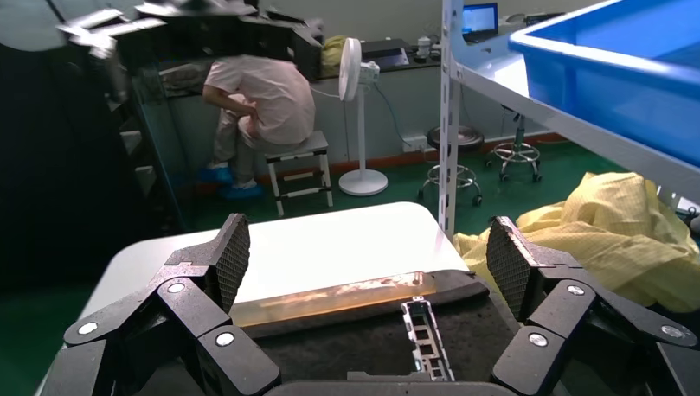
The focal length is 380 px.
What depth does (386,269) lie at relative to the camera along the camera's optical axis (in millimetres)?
593

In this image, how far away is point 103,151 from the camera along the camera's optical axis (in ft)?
5.23

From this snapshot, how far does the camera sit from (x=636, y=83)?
0.810 ft

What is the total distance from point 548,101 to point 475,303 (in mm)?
265

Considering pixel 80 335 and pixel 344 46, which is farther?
pixel 344 46

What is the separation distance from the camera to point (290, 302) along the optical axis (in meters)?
0.50

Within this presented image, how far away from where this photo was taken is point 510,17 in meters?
2.89

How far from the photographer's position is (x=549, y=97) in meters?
0.35

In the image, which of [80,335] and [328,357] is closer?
[80,335]

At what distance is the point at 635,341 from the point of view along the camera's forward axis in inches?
3.48

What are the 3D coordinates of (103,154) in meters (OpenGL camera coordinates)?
(-1.052, 0.186, -1.597)

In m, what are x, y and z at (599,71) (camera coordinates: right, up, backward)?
(0.181, 0.092, -0.273)

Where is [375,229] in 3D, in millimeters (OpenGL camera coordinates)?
(46, -58, -693)

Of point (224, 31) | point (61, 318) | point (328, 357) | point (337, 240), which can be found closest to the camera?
point (224, 31)

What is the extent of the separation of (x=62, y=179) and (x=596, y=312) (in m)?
2.00

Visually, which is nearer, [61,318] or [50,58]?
[50,58]

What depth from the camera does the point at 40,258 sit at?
176.4 centimetres

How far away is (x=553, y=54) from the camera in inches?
12.38

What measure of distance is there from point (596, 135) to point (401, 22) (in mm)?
2788

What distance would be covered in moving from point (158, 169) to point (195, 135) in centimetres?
67.8

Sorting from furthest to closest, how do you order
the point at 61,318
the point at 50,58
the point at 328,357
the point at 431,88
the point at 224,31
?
the point at 431,88, the point at 61,318, the point at 50,58, the point at 328,357, the point at 224,31

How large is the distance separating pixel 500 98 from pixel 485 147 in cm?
261.8

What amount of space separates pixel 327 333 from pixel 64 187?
5.587 feet
